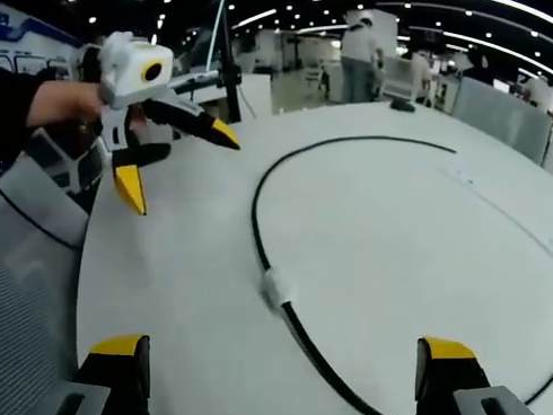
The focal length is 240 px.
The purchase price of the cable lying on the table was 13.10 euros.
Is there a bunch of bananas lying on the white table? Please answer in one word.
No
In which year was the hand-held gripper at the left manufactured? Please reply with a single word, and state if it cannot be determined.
Unknown
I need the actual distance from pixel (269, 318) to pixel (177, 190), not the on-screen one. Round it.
Close to 26cm.
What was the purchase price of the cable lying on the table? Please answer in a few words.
13.10 euros
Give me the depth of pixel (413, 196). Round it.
I'd estimate 30cm.
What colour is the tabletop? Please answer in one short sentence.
The tabletop is white.
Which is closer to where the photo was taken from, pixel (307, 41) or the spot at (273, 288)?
The spot at (273, 288) is nearer.
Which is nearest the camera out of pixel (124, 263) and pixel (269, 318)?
Pixel (269, 318) is nearer.
